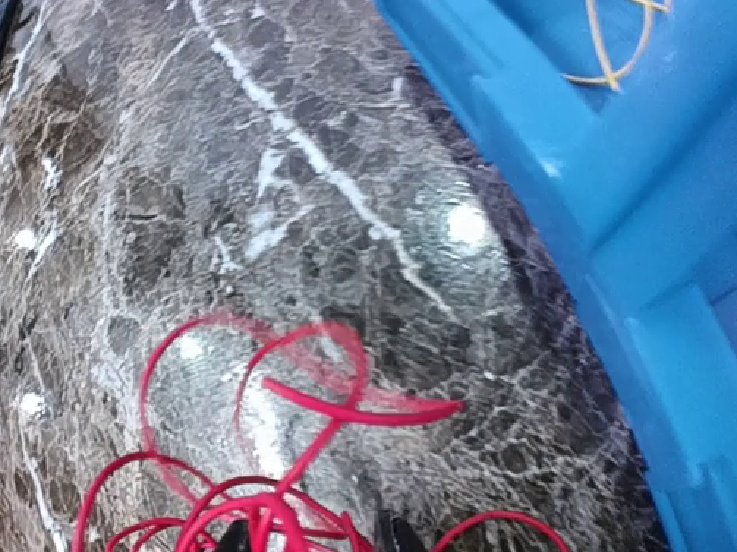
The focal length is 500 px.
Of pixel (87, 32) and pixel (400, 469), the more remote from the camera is pixel (87, 32).
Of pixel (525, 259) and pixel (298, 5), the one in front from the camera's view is pixel (525, 259).
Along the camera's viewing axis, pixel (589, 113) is 8.1 centimeters out.
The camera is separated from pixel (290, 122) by 18.1 centimeters.
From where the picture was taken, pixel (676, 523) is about 8.1 centimeters away.
